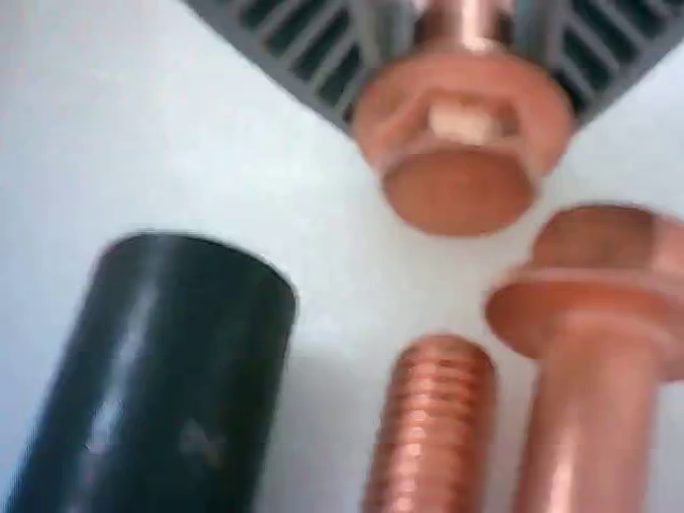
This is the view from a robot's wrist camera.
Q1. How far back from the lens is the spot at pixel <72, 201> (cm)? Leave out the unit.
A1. 11.2

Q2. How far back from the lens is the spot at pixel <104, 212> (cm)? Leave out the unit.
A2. 11.4

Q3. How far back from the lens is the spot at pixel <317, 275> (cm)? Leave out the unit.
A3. 12.4

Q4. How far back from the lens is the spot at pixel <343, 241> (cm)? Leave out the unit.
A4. 11.8

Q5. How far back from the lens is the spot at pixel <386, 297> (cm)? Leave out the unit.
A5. 12.8

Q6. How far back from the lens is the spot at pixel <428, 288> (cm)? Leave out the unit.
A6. 12.6

